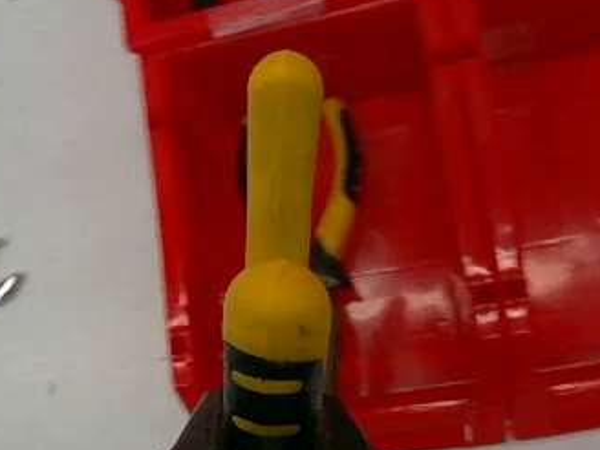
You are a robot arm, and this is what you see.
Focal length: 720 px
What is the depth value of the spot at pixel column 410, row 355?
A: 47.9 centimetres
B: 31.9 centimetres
B
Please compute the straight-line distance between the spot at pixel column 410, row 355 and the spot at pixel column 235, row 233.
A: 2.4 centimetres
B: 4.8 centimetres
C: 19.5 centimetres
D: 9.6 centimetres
D
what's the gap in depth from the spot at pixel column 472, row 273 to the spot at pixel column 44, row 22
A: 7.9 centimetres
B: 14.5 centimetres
B
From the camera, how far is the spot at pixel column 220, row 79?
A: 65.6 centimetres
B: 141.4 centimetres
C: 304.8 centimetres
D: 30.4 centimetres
D
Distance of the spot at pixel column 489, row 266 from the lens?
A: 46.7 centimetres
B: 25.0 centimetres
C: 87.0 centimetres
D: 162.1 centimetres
B
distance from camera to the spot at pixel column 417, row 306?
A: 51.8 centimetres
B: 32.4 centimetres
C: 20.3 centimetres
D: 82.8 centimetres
B
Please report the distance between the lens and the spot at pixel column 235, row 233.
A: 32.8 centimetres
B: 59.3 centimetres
A
